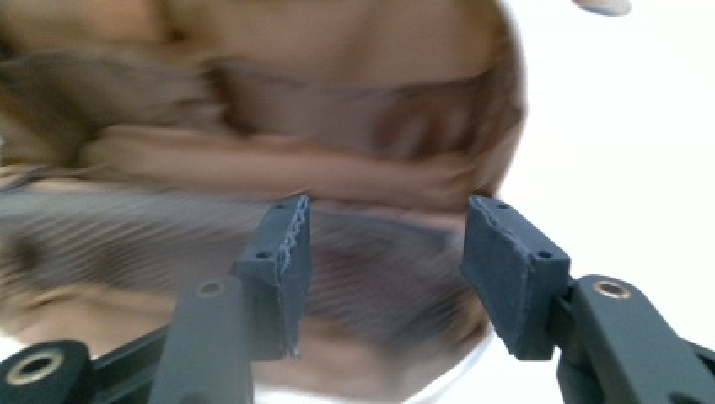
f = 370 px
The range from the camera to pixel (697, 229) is 17 centimeters.
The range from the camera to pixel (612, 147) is 21 centimeters.
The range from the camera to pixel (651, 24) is 27 centimeters.
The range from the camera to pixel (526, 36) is 27 centimeters.
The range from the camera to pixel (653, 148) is 20 centimeters.
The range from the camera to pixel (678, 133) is 21 centimeters.
